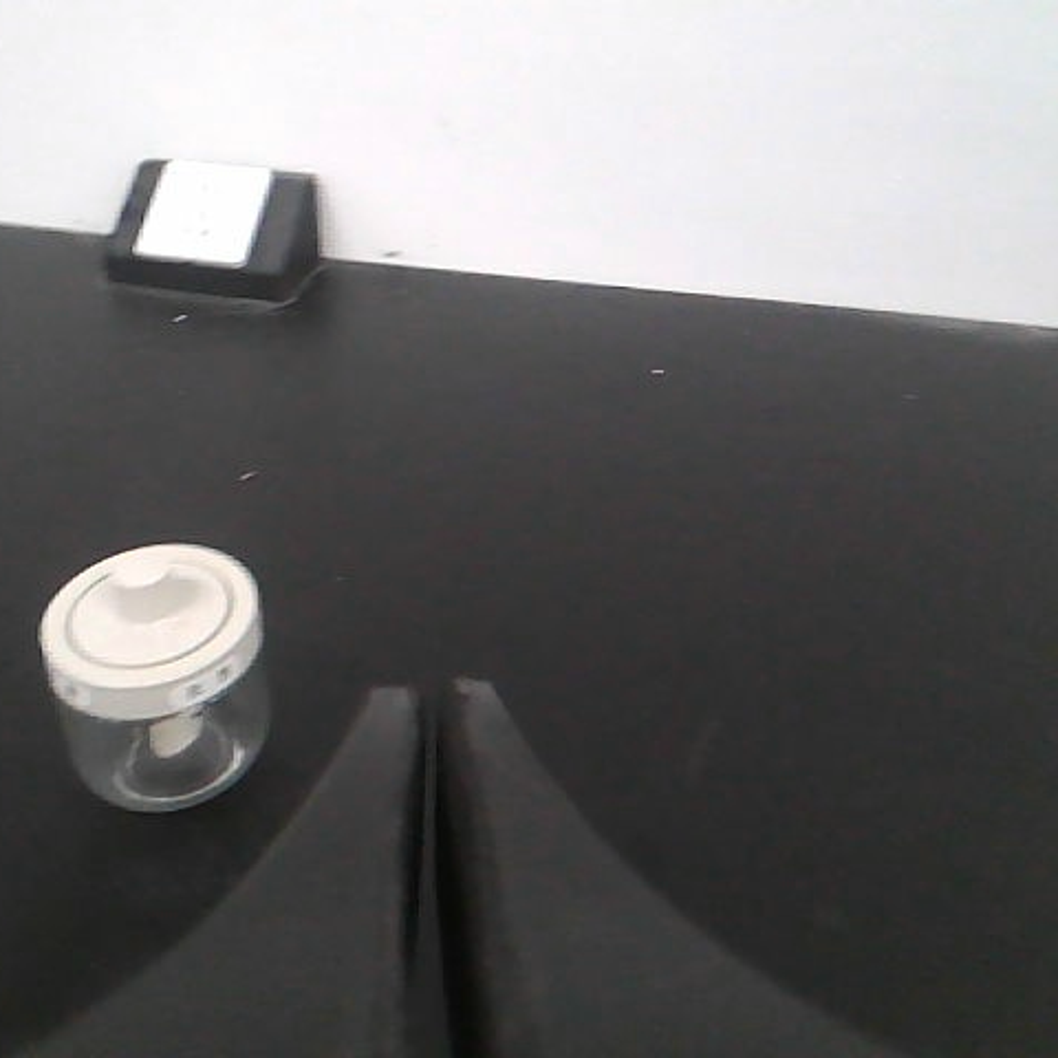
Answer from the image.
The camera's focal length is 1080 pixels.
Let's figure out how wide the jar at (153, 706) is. roughly 0.075 m
